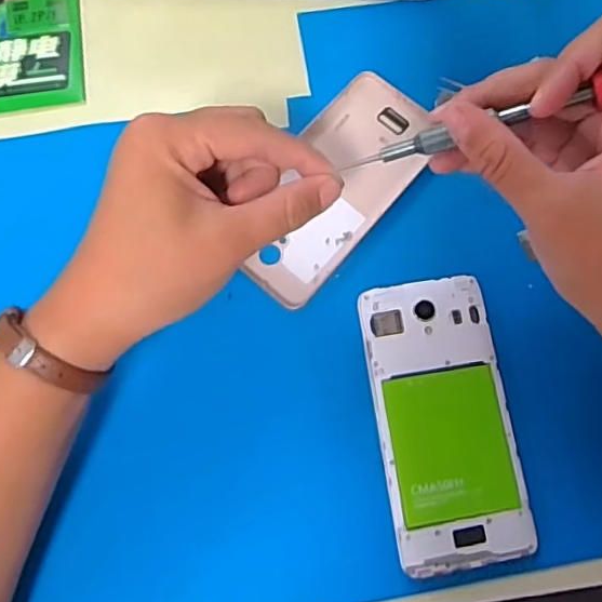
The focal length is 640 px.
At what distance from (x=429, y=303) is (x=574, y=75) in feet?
0.479

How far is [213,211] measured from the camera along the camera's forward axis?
271 millimetres

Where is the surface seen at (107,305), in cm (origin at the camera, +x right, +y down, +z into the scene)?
(-7.8, 0.1, 26.8)

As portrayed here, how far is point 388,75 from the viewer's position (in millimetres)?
391

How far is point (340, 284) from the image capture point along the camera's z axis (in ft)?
1.186

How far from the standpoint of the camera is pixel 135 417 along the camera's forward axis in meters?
0.355

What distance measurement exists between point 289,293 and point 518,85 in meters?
0.165

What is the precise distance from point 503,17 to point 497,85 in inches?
6.82

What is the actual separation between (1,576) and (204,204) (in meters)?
0.181

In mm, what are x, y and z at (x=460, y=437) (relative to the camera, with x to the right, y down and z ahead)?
(83, 70, 332)

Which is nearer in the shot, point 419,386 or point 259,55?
point 419,386

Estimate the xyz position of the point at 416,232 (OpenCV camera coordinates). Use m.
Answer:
(0.067, -0.039, 0.362)

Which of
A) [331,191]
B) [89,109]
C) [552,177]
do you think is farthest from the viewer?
[89,109]

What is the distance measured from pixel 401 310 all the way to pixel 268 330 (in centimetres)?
7.5

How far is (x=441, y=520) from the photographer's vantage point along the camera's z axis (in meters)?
0.323

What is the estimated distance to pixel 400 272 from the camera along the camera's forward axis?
359mm

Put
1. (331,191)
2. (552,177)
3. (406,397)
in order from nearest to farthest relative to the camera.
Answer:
(552,177), (331,191), (406,397)

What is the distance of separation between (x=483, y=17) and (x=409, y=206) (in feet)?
0.496

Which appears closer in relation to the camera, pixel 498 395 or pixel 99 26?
pixel 498 395

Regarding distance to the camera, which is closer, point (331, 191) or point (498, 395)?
point (331, 191)

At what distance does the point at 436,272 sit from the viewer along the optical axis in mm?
357

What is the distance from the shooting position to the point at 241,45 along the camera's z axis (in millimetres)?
409

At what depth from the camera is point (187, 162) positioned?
0.889ft
